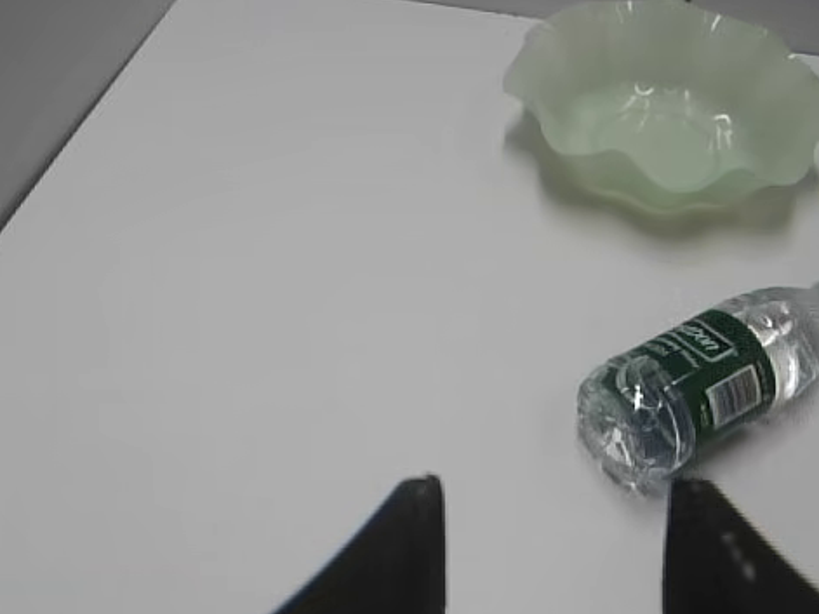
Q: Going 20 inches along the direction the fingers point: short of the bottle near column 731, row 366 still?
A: Nope.
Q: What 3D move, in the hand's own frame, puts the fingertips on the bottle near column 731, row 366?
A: Right: 8.5 centimetres, down: 8.9 centimetres and forward: 25.9 centimetres.
